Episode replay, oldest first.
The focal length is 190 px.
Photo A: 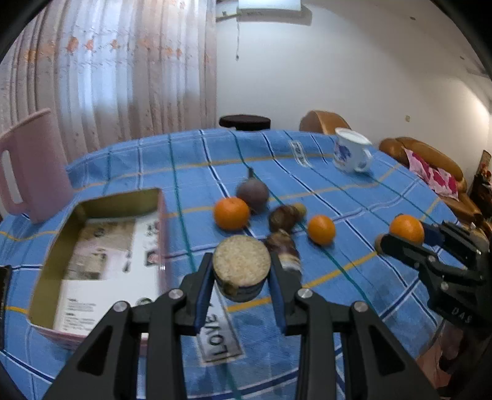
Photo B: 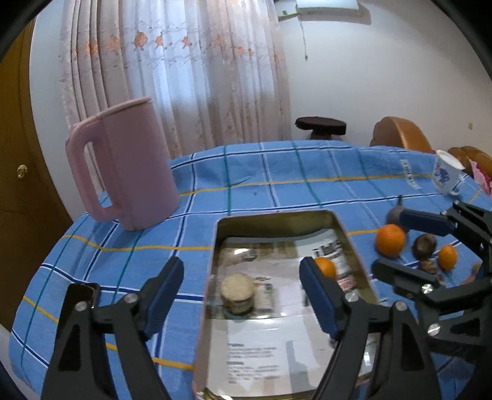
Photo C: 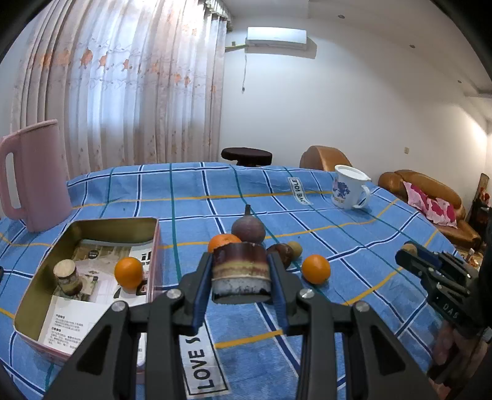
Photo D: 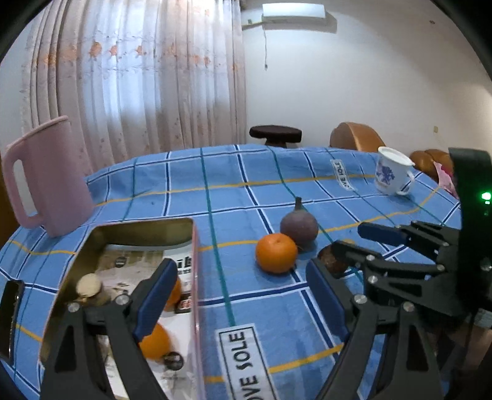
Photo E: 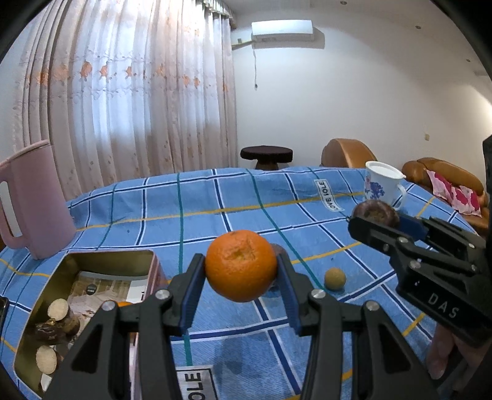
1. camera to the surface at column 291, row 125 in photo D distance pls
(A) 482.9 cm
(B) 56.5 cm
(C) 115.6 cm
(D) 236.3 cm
D
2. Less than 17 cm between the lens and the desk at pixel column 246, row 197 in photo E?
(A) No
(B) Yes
A
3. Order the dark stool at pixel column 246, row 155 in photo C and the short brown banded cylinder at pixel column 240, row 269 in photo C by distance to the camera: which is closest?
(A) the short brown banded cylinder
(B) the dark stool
A
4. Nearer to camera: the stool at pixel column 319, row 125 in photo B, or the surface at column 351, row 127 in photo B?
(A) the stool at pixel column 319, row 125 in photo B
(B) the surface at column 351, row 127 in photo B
A
